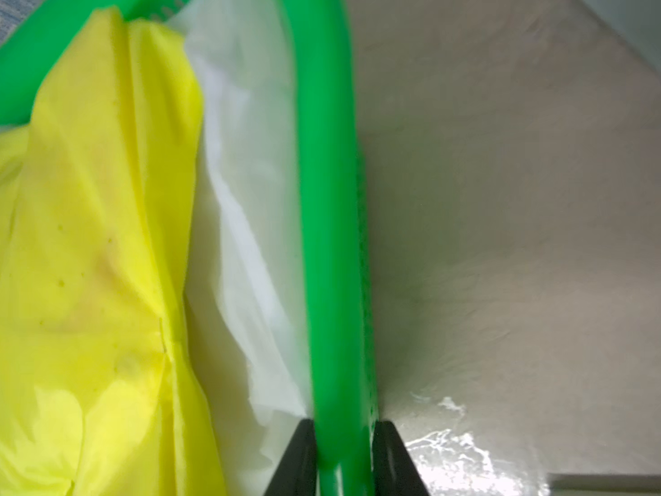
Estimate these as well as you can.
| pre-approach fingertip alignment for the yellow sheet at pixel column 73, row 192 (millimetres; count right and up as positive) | -96, 63 |
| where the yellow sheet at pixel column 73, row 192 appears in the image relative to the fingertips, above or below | above |
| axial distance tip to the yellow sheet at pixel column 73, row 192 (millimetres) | 42 |
